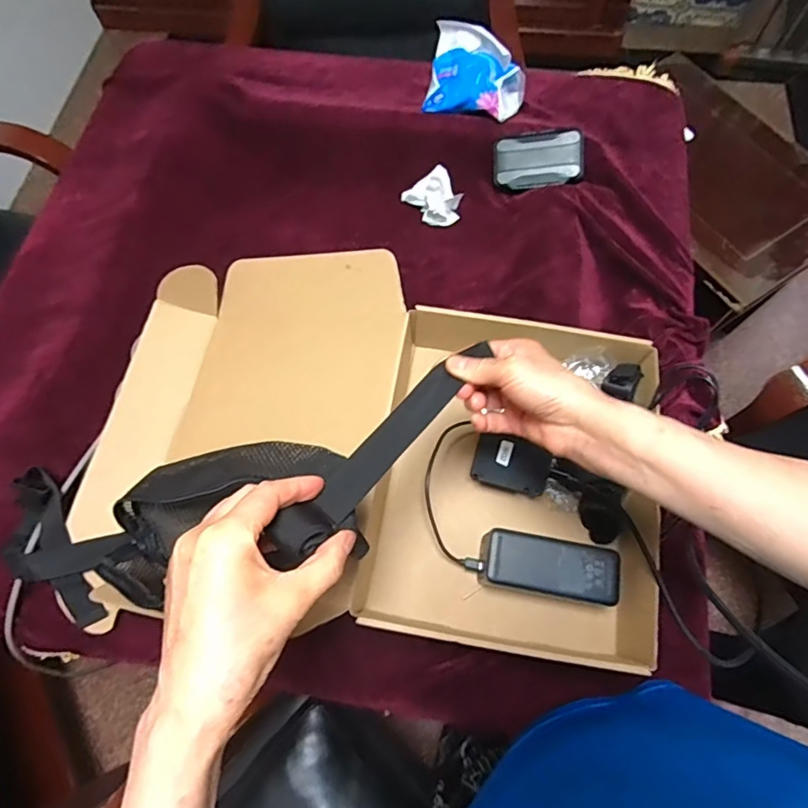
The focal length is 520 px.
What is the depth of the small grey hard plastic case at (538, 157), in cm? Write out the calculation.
Edge pixels: (492, 168), (584, 154)
Physical size ≈ 13.4 cm
Size in the image = √((584 - 492)² + (168 - 154)²) = 93 px
Depth = focal length × physical size / size in the image = 520 × 13.4 / 93 = 74.9 cm
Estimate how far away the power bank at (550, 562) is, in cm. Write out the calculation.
Edge pixels: (480, 553), (620, 580)
Physical size ≈ 14.3 cm
Size in the image = √((620 - 480)² + (580 - 553)²) = 143 px
Depth = focal length × physical size / size in the image = 520 × 14.3 / 143 = 52.0 cm
